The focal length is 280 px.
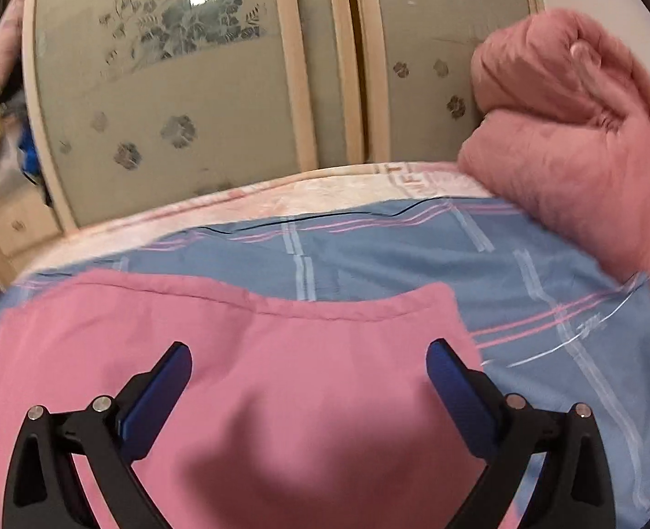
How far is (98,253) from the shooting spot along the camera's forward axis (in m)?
0.461

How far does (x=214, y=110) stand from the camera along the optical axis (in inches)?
23.39

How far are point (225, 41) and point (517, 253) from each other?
0.742 metres

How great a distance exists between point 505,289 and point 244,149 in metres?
0.661

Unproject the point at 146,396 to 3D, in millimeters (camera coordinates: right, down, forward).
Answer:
(-57, 43, 71)

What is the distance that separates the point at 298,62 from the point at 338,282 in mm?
573

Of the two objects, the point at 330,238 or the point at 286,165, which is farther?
the point at 286,165

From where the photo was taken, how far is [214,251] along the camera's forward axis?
0.404 meters

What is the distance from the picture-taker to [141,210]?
26.88 inches

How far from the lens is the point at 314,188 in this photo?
1.887 ft

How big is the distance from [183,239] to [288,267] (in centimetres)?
22.4

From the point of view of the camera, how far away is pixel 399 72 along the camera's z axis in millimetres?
632

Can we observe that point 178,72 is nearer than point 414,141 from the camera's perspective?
Yes

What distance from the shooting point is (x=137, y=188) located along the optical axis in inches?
25.33

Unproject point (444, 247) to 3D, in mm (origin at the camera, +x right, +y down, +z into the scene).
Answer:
(164, -23, 363)

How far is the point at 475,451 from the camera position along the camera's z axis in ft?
0.214

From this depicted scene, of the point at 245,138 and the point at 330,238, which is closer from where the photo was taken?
the point at 330,238

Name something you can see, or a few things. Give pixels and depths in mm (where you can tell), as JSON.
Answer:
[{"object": "blue striped bed sheet", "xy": [406, 248], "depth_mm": 373}, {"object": "bundled pink quilt", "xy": [567, 123]}]
